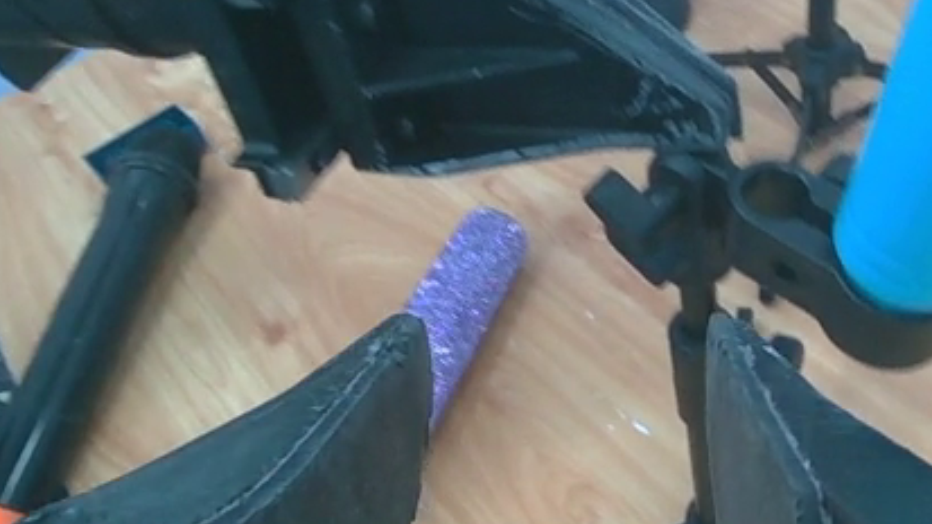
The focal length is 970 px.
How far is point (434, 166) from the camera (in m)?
0.229
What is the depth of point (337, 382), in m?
0.112
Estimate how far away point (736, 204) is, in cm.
21.2
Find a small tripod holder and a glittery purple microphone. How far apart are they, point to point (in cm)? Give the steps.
Small tripod holder: at (702, 211), depth ≈ 22.1 cm
Glittery purple microphone: at (456, 297), depth ≈ 44.9 cm
Difference in the image plane ≈ 9.6 cm
Depth difference = 44.9 − 22.1 = 22.8 cm
Total distance = √(difference in the image plane² + depth difference²) = √(9.6² + 22.8²) = 24.7 cm
